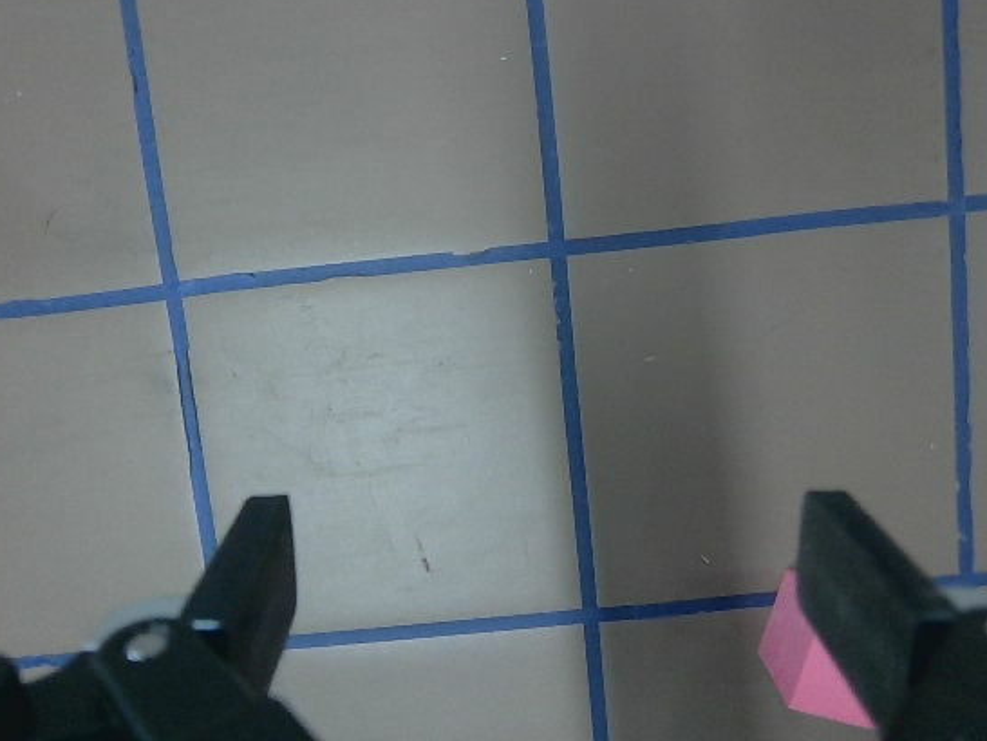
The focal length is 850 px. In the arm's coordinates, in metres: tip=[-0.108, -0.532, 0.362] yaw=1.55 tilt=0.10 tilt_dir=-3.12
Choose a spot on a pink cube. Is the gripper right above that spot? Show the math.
Pink cube: at (814, 685)
Where the gripper would land: (520, 304)
Error right in the picture ≈ 0.166 m
Error up in the picture ≈ -0.217 m
Picture right, in the arm's axes = (cos(yaw), sin(yaw)) = (cos(1.55), sin(1.55)) = (0.021, 1.000)
Picture up, in the arm's axes = (-sin(yaw), cos(yaw)) = (-1.000, 0.021)
Move = error right × picture right + error up × picture up = 0.166 × (0.021, 1.000) + (-0.217) × (-1.000, 0.021) = (0.220, 0.161) m
Target = tip + move = (-0.108, -0.532) + (0.220, 0.161) = (0.112, -0.371) m
Distance to move = √(0.220² + 0.161²) = 0.273 m
Lined up (within 0.02 m)? 0.273 ≥ 0.02, so no
